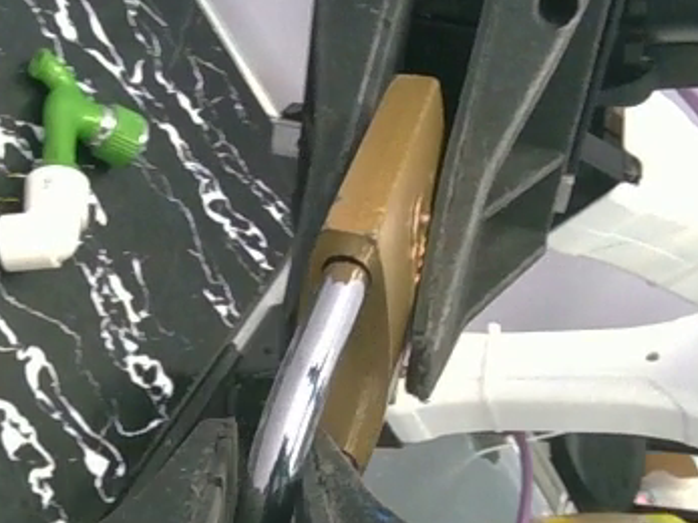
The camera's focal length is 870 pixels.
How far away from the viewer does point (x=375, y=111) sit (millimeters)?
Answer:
191 mm
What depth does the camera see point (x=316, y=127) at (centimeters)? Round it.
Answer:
19 cm
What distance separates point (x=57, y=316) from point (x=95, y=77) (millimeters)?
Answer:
177 mm
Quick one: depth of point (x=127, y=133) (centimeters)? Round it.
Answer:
58 cm
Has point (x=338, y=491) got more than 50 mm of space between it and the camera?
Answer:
Yes
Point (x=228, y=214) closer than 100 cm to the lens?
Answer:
Yes
